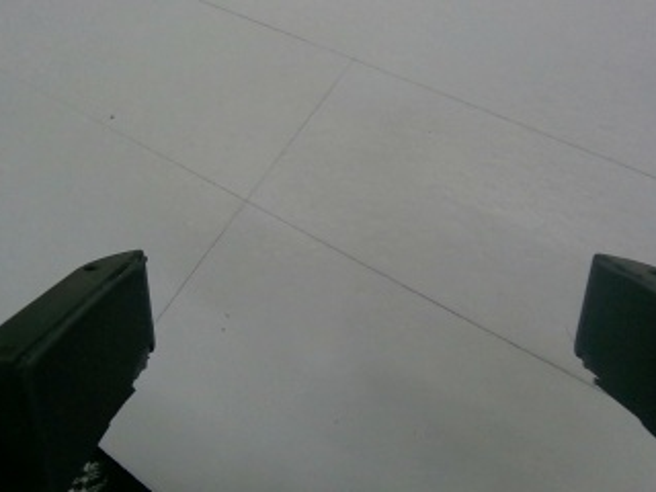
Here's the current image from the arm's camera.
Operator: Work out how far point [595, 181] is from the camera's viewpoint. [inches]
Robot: About 7.4 inches
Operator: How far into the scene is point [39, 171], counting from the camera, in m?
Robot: About 0.209 metres
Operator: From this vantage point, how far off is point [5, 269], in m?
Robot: About 0.189 metres
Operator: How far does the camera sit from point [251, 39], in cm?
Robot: About 23.4 centimetres
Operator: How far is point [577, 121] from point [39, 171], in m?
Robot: About 0.250 metres
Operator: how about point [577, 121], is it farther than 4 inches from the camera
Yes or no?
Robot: Yes
